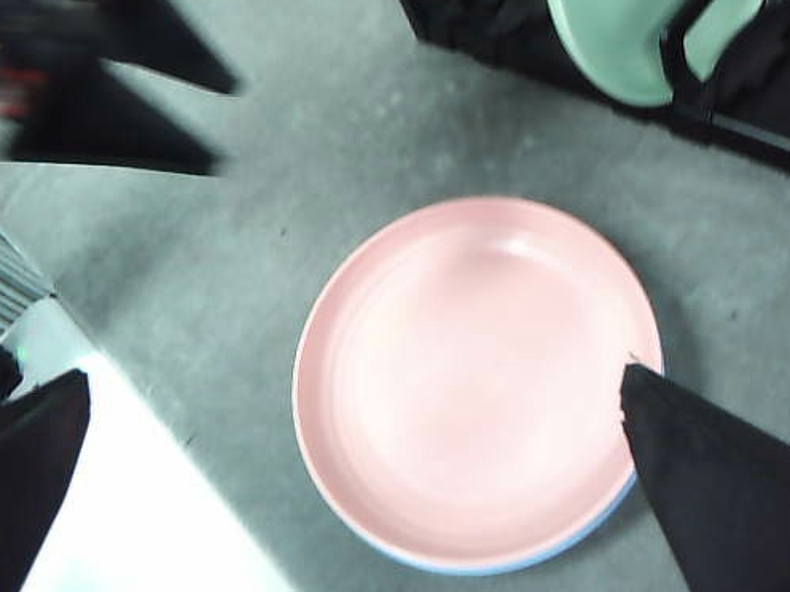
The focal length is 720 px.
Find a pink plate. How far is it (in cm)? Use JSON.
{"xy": [467, 346], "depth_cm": 41.5}
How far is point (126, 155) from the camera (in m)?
0.321
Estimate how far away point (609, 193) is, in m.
0.441
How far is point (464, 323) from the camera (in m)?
0.424
